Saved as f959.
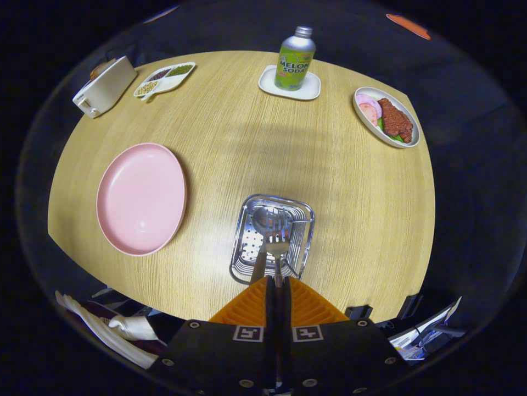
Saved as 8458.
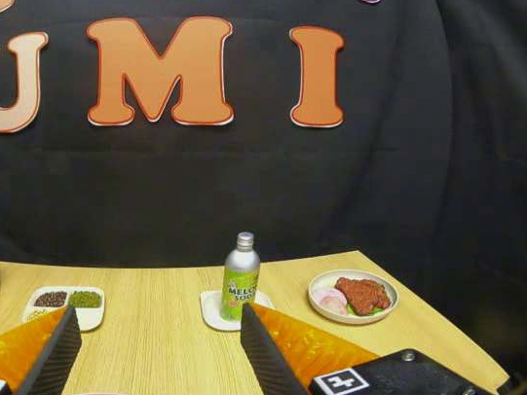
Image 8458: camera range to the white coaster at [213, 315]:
569 mm
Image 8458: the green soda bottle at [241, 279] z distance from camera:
521 mm
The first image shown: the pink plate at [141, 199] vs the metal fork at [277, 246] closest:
the metal fork
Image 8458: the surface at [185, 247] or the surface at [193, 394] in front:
the surface at [193, 394]
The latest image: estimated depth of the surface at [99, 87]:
659 mm
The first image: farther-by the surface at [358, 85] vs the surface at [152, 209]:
86 mm
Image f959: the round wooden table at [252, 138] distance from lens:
301 mm
